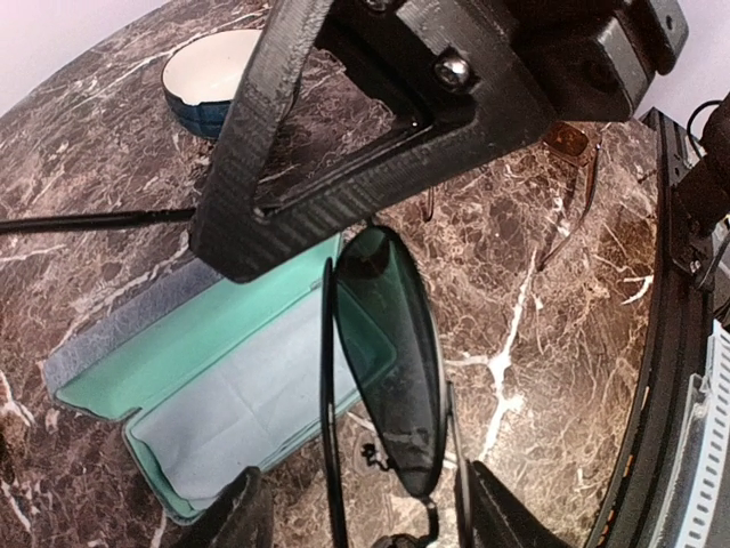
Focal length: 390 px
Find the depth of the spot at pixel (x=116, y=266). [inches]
~9.5 inches
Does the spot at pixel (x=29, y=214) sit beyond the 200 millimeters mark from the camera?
yep
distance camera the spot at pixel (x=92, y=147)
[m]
~0.294 meters
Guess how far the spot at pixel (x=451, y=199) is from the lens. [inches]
~11.5 inches
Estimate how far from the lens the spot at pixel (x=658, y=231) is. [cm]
~30.5 centimeters
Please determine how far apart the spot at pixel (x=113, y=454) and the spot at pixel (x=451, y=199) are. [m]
~0.293 meters
